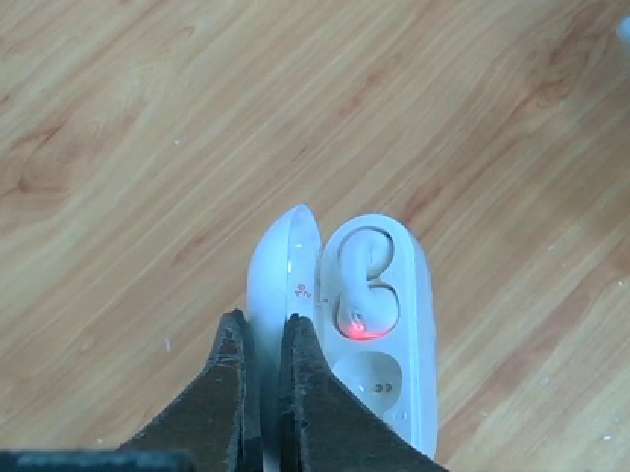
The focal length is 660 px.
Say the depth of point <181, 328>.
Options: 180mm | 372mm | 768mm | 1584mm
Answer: 372mm
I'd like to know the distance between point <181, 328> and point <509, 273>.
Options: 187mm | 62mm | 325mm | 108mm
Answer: 187mm
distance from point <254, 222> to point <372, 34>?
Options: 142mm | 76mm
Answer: 142mm
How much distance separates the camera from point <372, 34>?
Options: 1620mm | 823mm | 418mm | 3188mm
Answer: 418mm
